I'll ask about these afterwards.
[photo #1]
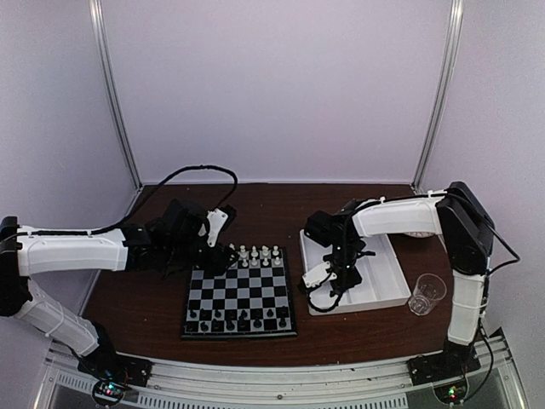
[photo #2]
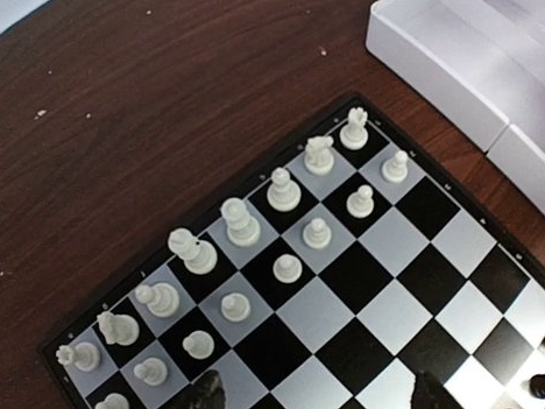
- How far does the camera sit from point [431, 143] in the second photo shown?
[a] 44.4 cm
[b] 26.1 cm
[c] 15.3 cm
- [b]
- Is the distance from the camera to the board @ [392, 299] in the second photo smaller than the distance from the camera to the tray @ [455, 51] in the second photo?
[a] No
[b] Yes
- [b]
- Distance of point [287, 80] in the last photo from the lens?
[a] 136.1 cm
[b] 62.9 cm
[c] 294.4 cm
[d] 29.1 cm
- [d]
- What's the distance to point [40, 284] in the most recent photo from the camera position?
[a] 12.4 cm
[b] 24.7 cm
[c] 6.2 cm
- [b]
